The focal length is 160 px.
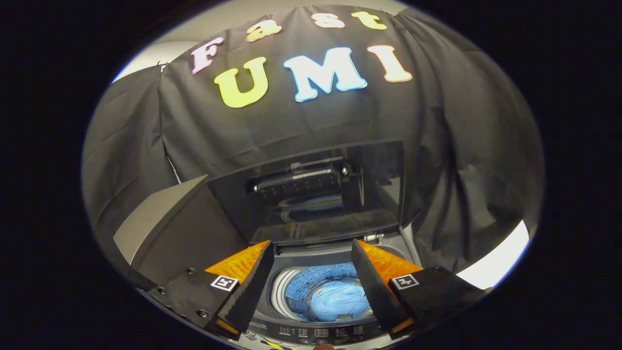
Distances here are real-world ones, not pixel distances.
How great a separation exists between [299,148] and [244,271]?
750mm

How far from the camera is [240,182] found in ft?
0.90

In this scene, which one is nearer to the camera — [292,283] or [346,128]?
[292,283]

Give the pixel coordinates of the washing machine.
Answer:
(291,262)

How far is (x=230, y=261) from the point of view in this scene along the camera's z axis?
0.09 meters

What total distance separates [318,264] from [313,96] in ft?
2.44

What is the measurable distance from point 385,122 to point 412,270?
0.76 metres

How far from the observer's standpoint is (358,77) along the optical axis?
563 millimetres

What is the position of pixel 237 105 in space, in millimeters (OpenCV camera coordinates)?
(-416, -465, 681)

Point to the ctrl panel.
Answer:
(318,333)

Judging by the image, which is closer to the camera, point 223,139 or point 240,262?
point 240,262

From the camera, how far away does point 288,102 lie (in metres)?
0.68

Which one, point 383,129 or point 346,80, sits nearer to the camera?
point 346,80

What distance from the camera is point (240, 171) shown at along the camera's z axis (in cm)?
26.3

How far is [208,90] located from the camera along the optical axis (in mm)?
603

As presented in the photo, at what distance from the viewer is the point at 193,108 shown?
0.62 m

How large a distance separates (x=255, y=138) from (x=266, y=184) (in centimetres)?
60.6

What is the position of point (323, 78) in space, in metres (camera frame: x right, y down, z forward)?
(0.037, -0.548, 0.592)

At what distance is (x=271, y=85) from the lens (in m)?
0.63
